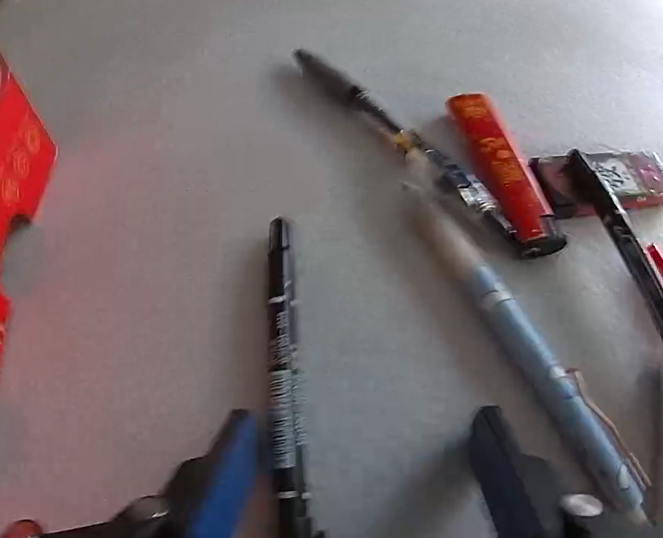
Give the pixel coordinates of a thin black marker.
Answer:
(287,414)

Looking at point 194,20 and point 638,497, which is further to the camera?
point 194,20

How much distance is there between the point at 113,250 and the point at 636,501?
197 mm

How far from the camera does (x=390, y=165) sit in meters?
0.171

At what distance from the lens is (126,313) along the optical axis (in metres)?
0.147

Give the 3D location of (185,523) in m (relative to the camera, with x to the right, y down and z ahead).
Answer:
(-0.027, 0.045, 0.069)

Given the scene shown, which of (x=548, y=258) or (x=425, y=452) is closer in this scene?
(x=425, y=452)

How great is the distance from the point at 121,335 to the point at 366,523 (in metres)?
0.100

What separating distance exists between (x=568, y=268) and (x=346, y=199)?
8.3cm

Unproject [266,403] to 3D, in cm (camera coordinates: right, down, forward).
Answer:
(-1.9, 3.9, 12.8)

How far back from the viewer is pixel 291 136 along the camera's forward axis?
0.183 m

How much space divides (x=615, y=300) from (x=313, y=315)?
10.4 centimetres

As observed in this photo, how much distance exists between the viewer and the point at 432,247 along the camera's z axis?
15.0 centimetres

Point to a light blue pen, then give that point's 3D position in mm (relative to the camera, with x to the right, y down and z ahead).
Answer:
(530, 348), at (57, 22, 120)

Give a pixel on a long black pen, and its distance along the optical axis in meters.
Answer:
(655, 311), 0.109 meters

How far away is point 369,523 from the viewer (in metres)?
0.109

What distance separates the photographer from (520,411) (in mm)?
120

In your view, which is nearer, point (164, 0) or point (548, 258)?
point (548, 258)

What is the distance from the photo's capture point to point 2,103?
14.6 centimetres

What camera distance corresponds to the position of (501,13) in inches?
9.20
